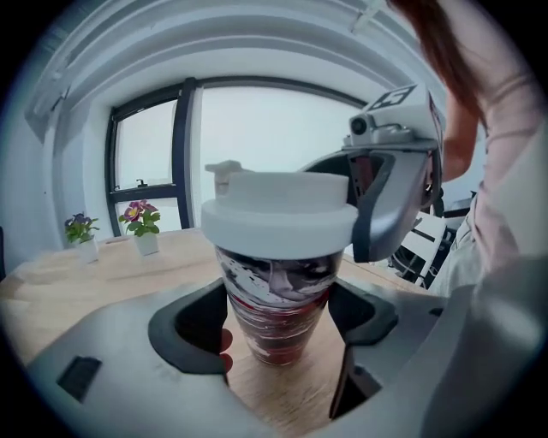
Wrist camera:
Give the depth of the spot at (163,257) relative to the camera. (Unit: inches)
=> 10.8 inches
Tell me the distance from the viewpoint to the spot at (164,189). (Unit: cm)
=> 80.8 centimetres
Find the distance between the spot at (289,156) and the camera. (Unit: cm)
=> 94.8 centimetres
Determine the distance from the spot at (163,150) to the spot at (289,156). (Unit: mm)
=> 1025 millimetres
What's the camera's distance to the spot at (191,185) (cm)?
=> 88.1 centimetres
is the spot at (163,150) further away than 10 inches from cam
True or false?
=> True
